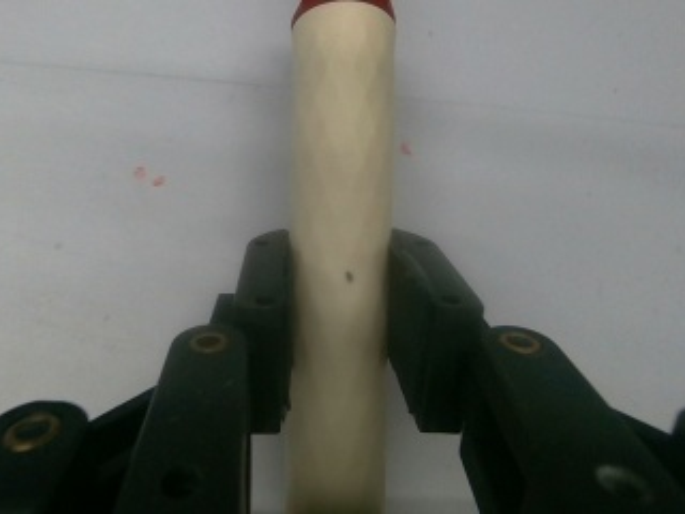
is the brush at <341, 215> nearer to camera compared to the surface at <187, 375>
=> No.
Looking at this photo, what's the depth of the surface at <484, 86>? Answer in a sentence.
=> The surface at <484, 86> sits about 14.8 cm away.
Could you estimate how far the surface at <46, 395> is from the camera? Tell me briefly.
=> Depth: 11.1 cm.
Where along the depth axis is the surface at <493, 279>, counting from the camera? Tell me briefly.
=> About 13.2 cm from the camera.
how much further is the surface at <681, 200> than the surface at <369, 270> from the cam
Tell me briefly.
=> 5.4 cm, approximately.
